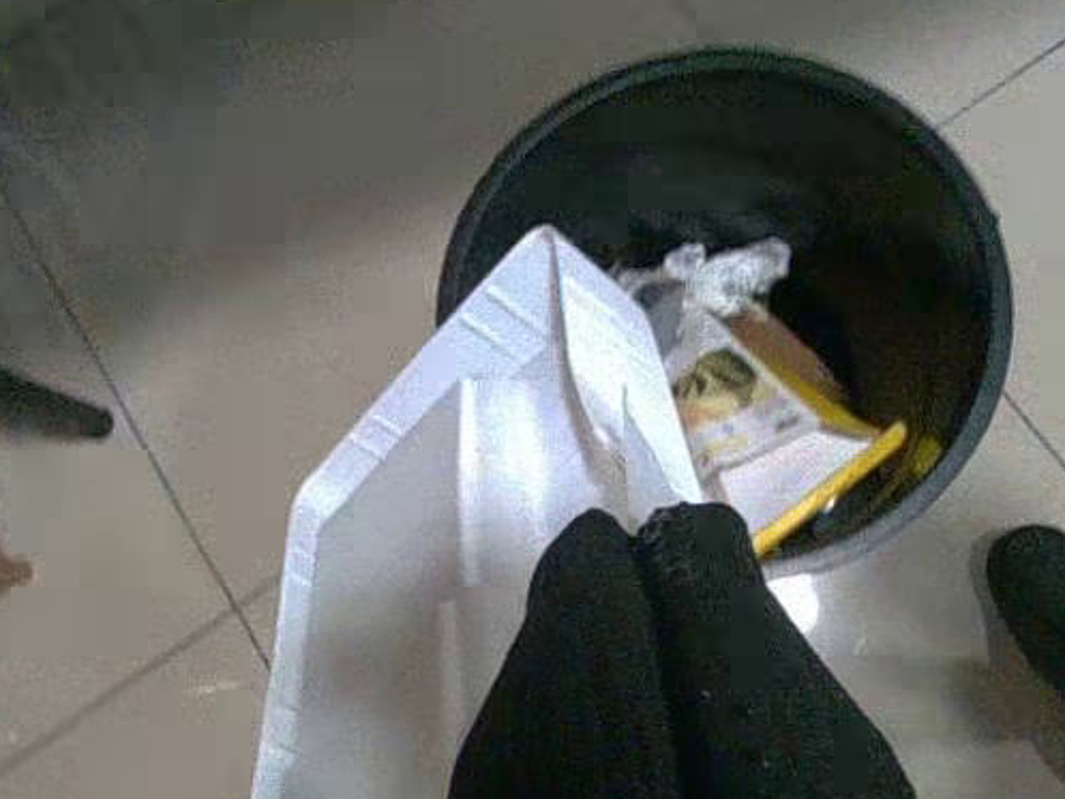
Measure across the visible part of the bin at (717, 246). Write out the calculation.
Actual span ~ 24.6 cm
Edges: (540, 116), (978, 440)
Span in pixels = sqrt((978 - 540)**2 + (440 - 116)**2) = 545 px
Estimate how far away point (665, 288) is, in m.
0.528
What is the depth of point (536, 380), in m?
0.165
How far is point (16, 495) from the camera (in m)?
0.700
